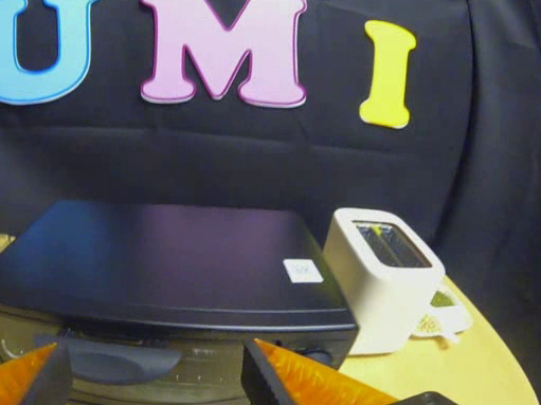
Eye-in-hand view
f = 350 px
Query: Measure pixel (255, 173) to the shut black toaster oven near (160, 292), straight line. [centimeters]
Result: Around 56.9 cm.
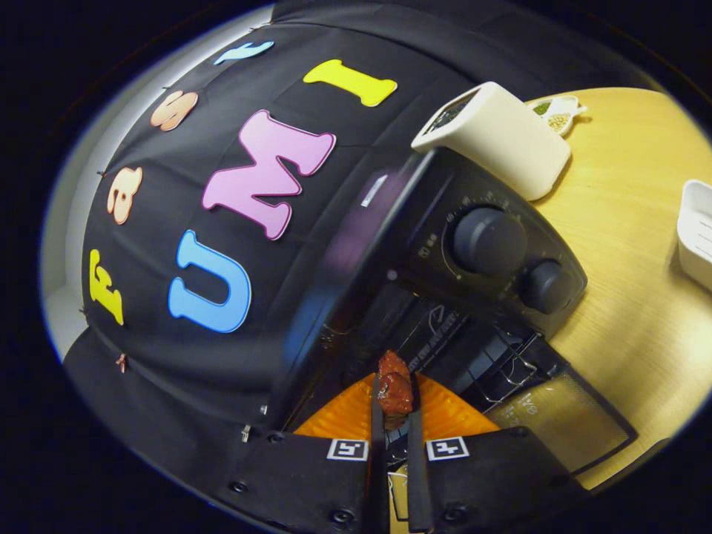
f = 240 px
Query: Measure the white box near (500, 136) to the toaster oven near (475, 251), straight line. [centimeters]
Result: Around 19.2 cm.
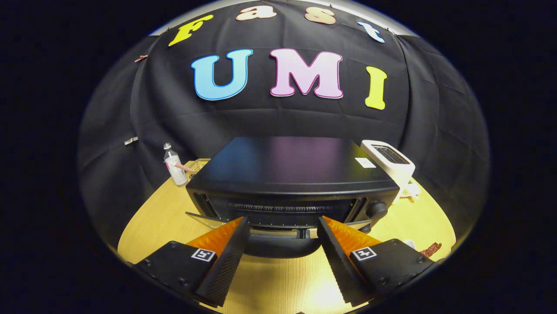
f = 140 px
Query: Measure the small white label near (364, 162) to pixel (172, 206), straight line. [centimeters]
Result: Around 53.7 cm.
